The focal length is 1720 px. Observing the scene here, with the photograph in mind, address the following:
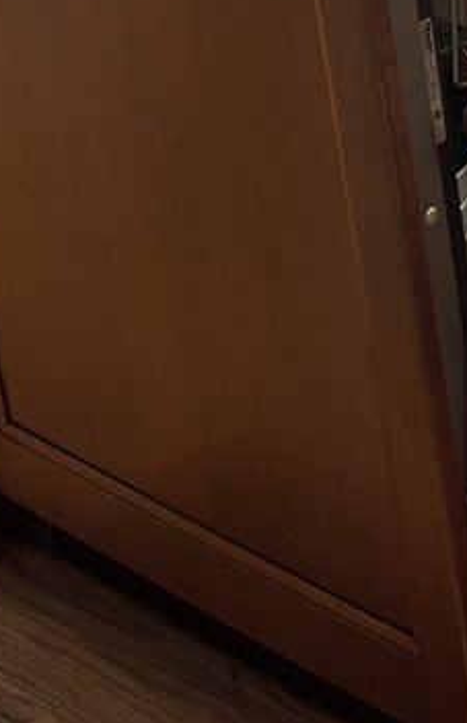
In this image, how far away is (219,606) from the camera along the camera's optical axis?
144 centimetres

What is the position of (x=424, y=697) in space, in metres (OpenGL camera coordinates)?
(0.14, -0.25, -1.31)

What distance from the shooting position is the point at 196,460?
1.37 meters

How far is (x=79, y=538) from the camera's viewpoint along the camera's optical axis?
1574 mm

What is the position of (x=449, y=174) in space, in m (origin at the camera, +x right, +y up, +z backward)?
(0.14, 0.12, -1.09)

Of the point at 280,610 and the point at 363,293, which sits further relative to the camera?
the point at 280,610

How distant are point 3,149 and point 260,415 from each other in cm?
29

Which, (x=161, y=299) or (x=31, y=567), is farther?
(x=31, y=567)

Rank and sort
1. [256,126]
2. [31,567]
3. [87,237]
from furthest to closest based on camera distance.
[31,567]
[87,237]
[256,126]

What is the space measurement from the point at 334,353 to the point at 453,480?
12 centimetres

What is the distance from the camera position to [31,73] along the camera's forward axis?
49.4 inches

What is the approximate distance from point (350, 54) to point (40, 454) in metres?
0.63

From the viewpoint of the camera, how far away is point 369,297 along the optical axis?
1.11m

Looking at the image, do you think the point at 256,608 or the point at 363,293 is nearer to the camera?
the point at 363,293

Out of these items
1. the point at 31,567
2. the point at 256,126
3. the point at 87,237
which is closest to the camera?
the point at 256,126

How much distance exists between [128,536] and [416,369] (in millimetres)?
450

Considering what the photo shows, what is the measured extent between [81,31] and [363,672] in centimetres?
53

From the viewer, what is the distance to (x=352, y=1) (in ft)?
3.26

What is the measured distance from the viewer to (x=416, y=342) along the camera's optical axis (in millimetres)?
1107

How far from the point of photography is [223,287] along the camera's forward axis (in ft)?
4.03

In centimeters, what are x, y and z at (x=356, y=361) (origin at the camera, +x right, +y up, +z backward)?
(8, 0, -116)

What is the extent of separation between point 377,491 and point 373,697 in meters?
0.21

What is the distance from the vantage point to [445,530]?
1189 millimetres
